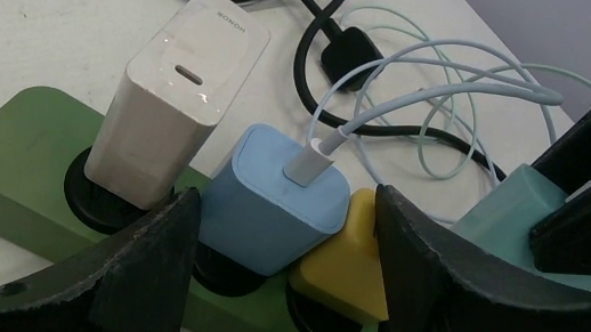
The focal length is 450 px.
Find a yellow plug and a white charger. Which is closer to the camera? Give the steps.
Yellow plug: at (346, 257), depth ~ 14.4 cm
White charger: at (175, 113), depth ~ 11.9 cm
Comparison: 11.9 < 14.4
Closer: white charger
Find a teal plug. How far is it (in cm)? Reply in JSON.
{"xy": [506, 211], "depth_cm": 14.2}
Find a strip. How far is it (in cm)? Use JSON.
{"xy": [22, 154], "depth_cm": 14.7}
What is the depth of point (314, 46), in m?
0.322
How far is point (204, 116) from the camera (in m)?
0.122
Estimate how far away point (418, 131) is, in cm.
31.6
